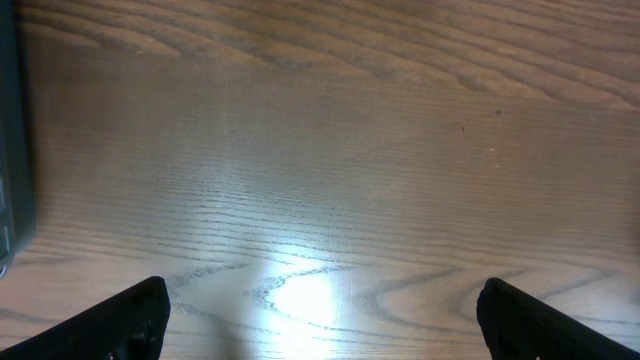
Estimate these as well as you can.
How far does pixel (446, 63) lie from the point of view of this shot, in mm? 291 mm
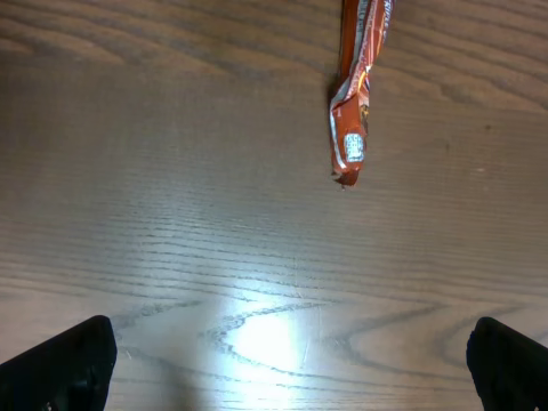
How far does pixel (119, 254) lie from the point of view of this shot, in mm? 297 mm
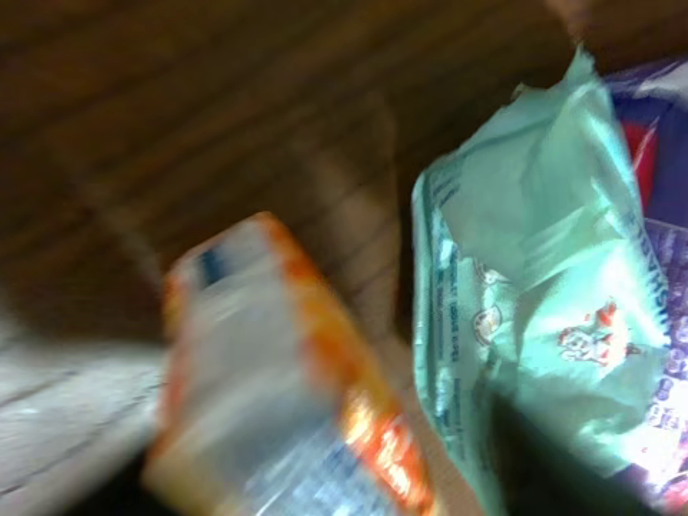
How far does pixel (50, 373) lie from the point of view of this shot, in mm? 92 mm
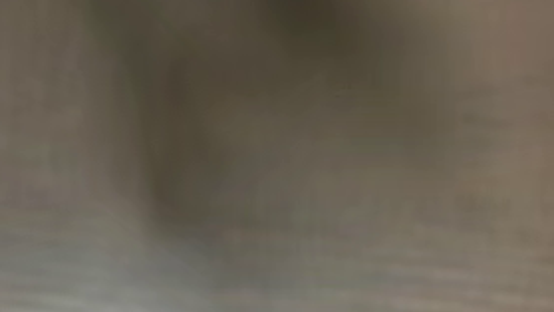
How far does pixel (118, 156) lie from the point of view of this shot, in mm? 289 mm
